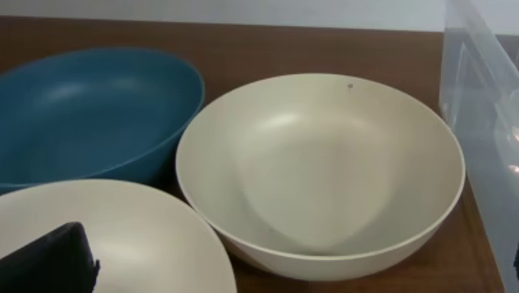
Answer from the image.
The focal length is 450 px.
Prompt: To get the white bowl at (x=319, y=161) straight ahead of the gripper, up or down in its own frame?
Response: The gripper should go down.

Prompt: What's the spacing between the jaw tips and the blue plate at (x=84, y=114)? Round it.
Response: Around 16 inches, I'd say.

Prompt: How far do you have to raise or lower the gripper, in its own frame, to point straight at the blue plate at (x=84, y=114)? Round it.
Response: The gripper should go 5 inches down.

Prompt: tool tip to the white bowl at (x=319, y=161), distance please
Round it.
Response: 11 inches from the fingertips.

